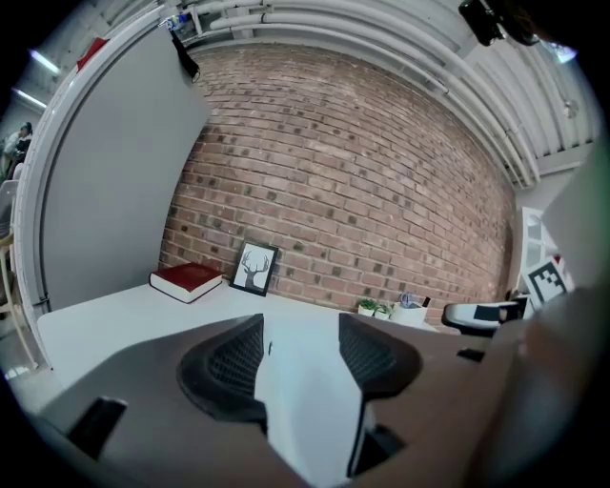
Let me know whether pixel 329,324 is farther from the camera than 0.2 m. Yes.
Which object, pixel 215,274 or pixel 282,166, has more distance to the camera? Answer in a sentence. Between pixel 215,274 and pixel 282,166, the more distant from the lens is pixel 282,166.
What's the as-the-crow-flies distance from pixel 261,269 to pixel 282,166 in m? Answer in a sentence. The segment joining pixel 261,269 and pixel 282,166 has a length of 0.461 m.
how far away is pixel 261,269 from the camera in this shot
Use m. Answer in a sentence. From the viewpoint of this photo, pixel 261,269 is 0.566 m away.
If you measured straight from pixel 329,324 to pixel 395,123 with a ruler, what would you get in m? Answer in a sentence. A string stretched from pixel 329,324 to pixel 395,123 would measure 1.133 m.
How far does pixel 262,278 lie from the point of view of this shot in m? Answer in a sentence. The distance between the camera and pixel 262,278 comes out to 0.558 m.
